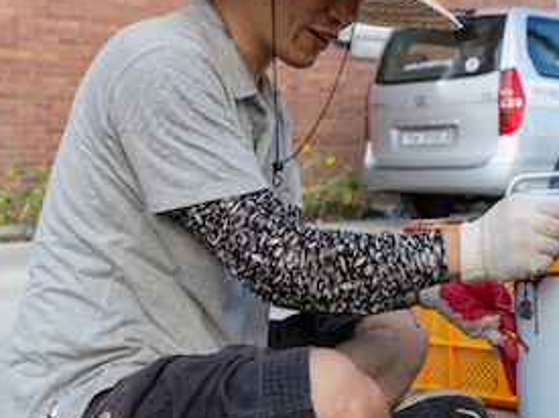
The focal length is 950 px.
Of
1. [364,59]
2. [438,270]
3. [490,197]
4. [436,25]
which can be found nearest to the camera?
[438,270]

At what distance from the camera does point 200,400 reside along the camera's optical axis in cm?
184

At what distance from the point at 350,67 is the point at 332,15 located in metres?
7.76

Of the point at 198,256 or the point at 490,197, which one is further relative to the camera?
the point at 490,197

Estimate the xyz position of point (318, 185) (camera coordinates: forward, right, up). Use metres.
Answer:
(8.94, 0.37, 0.22)

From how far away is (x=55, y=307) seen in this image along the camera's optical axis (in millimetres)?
2031

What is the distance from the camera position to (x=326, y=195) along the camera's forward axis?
899 cm

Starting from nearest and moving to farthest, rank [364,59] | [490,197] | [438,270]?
[438,270], [490,197], [364,59]

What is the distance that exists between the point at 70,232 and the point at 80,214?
0.05m

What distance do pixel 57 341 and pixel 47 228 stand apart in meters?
0.27

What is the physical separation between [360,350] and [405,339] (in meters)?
0.15

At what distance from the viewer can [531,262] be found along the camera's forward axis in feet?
5.85

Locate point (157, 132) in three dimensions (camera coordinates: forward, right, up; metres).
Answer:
(1.93, -0.24, 0.15)

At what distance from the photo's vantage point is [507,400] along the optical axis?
2.77m

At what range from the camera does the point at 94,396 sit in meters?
1.95

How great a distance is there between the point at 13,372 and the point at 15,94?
6356mm

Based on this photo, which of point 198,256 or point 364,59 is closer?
point 198,256

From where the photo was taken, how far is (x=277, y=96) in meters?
2.43

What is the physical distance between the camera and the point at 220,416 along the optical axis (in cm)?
182

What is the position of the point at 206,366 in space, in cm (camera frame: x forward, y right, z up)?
(189, -14, -31)

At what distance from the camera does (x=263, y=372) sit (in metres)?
1.84

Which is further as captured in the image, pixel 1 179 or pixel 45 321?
pixel 1 179

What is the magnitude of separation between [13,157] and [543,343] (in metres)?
6.80
